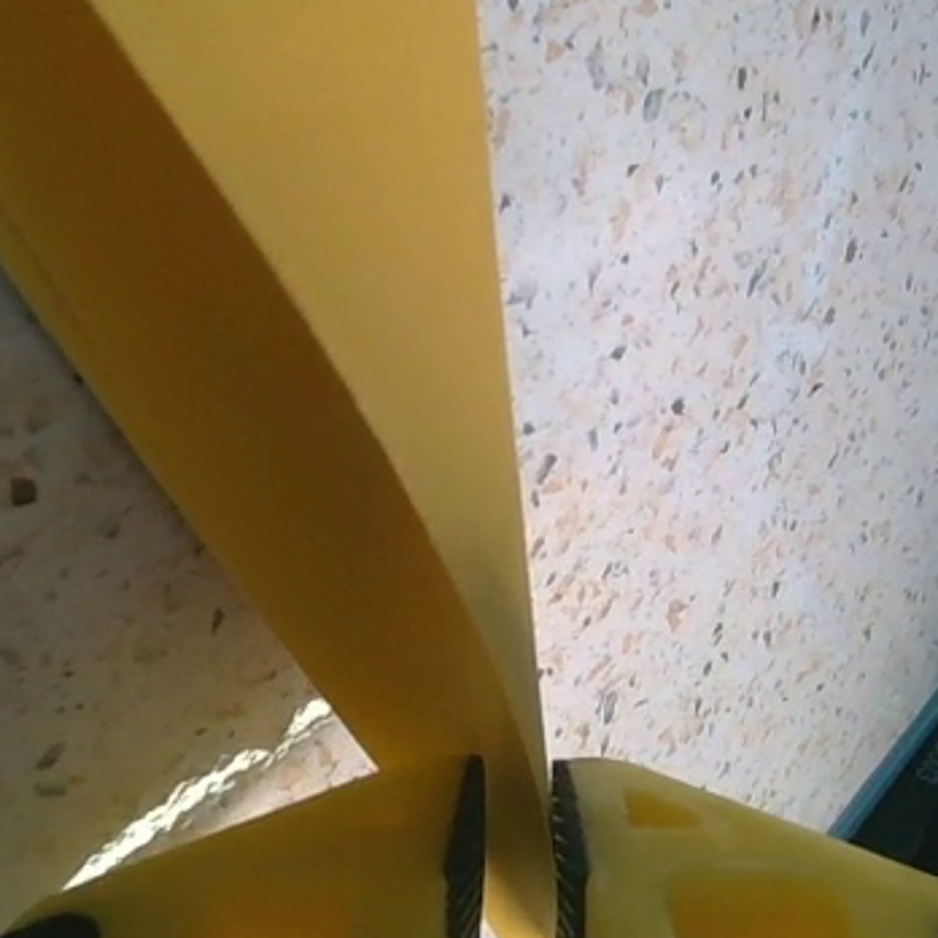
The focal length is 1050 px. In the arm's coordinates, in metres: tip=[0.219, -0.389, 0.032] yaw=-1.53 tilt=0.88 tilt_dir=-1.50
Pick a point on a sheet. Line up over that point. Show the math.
Sheet: at (265, 181)
Spot straight below the gripper: (518, 807)
Error right in the picture ~ -0.016 m
Error up in the picture ~ 0.057 m
Picture right, in the arm's axes = (cos(yaw), sin(yaw)) = (cos(-1.53), sin(-1.53)) = (0.041, -0.999)
Picture up, in the arm's axes = (-sin(yaw), cos(yaw)) = (0.999, 0.041)
Move = error right * picture right + error up * picture up = -0.016 * (0.041, -0.999) + 0.057 * (0.999, 0.041) = (0.056, 0.018) m
Goal = tip + move = (0.219, -0.389) + (0.056, 0.018) = (0.275, -0.371) m
Distance to move = sqrt(0.056**2 + 0.018**2) = 0.059 m
Lined up already (within 0.02 m)? 0.059 >= 0.02, so no
